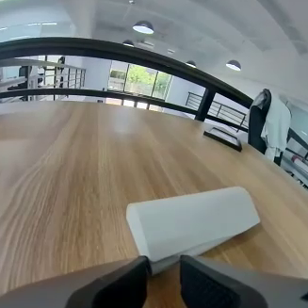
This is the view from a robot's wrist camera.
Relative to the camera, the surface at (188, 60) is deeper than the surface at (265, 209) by 553 cm.
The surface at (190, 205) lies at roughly 14 cm from the camera.
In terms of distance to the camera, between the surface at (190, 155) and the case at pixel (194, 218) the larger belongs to the surface at (190, 155).
